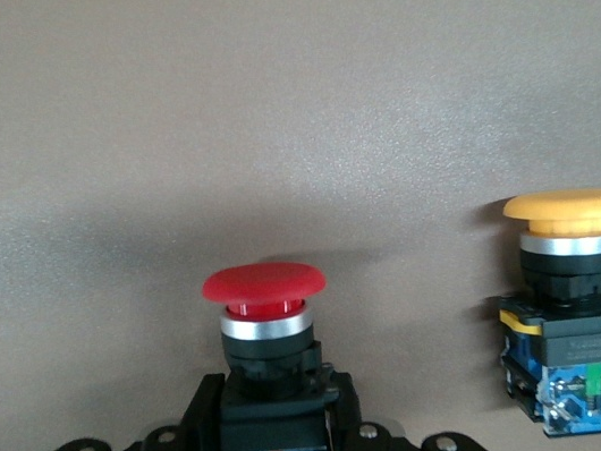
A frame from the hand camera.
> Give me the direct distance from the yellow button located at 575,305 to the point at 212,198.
127 millimetres
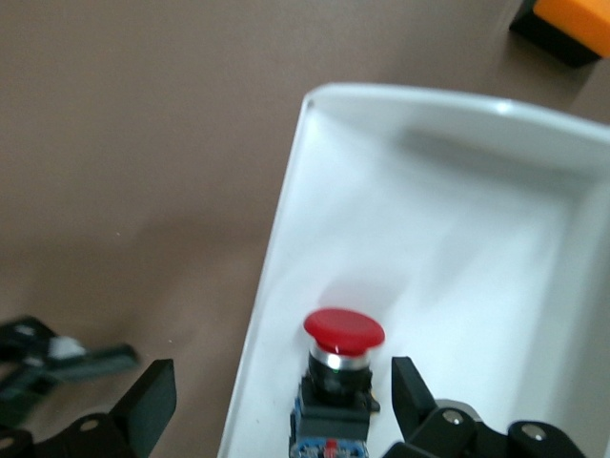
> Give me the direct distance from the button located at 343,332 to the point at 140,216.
241 millimetres
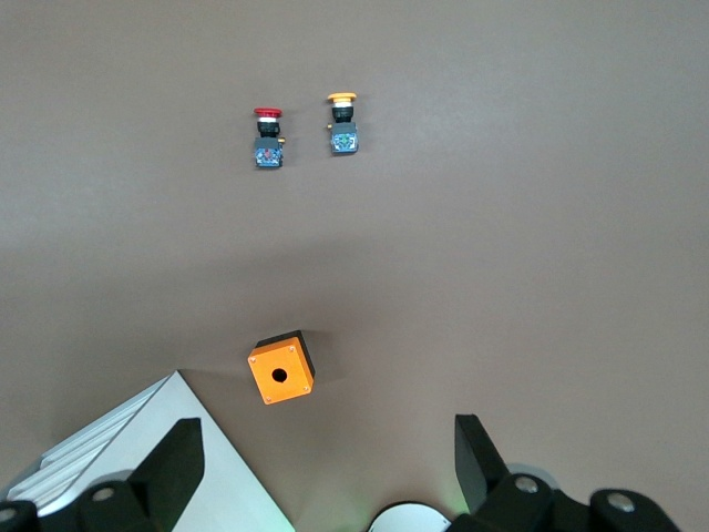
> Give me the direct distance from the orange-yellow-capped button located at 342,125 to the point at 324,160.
60 millimetres
